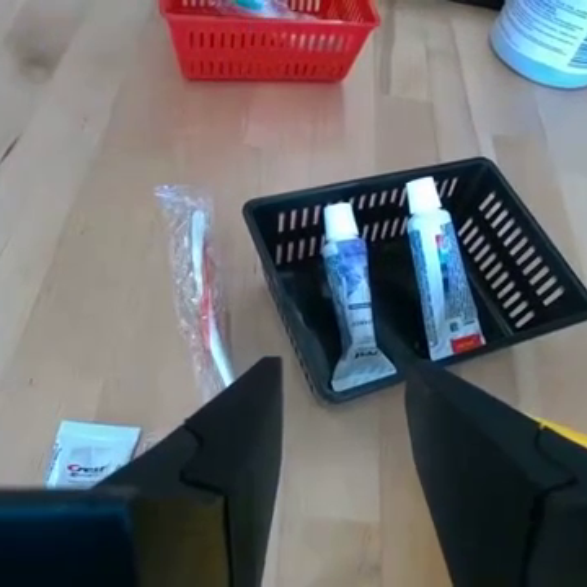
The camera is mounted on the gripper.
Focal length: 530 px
Input: From the camera's view, to reach the sachet near (92, 454), which way must the wrapped red toothbrush near (196, 295) travel horizontally? Answer in JSON.
Output: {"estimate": "left"}
Input: Which side of the gripper jaws is the black basket near (436, 278) on in the image, right or left? Answer in JSON.
Output: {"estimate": "right"}
Input: For moving the sachet near (92, 454) to the wrapped red toothbrush near (196, 295), state the direction in the image: up or down. Answer in JSON.
Output: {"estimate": "up"}
Input: If the robot picked up the black basket near (436, 278), which way would it have to carry it in the image to reach the sachet near (92, 454), down or up? Answer in JSON.
Output: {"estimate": "down"}
Input: Would a 300 mm forward shift leave the gripper's fingertips short of the black basket near (436, 278)? Answer in JSON.
Output: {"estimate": false}
